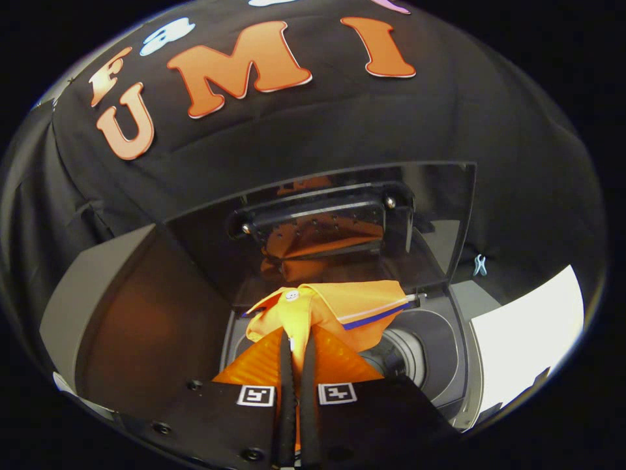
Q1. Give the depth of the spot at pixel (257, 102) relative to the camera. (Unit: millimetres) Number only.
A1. 451

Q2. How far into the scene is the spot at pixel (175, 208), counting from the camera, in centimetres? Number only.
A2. 68.0

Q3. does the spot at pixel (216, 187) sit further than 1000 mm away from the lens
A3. No.

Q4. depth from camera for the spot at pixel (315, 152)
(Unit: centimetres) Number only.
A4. 57.7

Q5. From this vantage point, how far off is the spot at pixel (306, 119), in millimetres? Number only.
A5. 503

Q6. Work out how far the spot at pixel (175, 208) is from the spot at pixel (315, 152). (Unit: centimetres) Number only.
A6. 56.8

